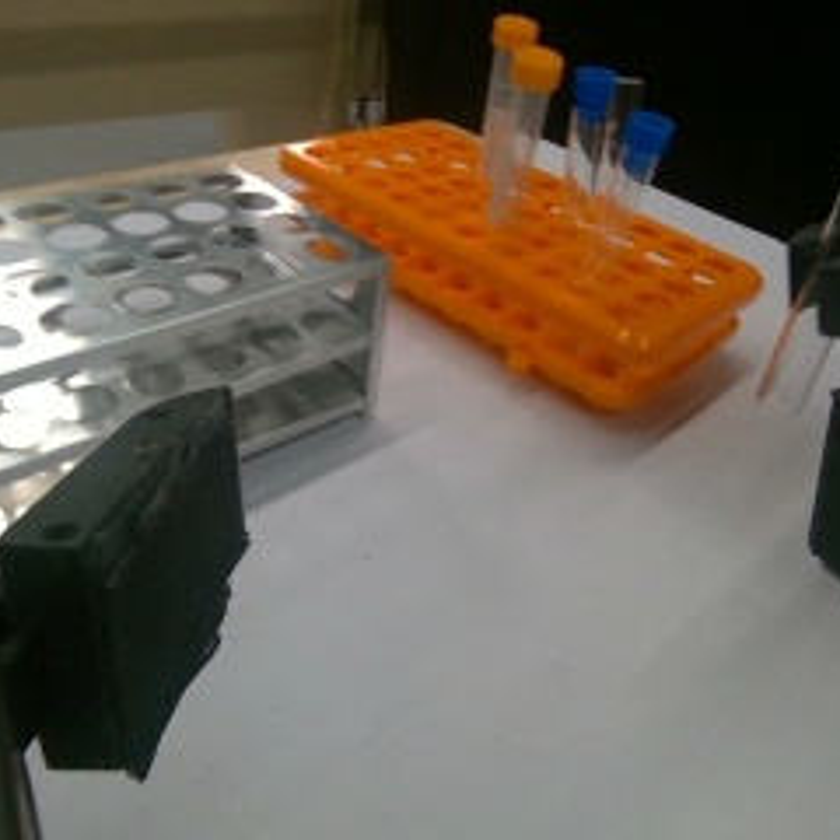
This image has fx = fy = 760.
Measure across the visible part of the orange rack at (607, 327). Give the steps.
Physical size ≈ 24.3 cm
Edges: (285, 155), (707, 352)
Apparent size = √((707 - 285)² + (352 - 155)²) = 466 px
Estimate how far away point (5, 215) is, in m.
0.26
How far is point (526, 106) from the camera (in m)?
0.33
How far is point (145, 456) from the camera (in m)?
0.08
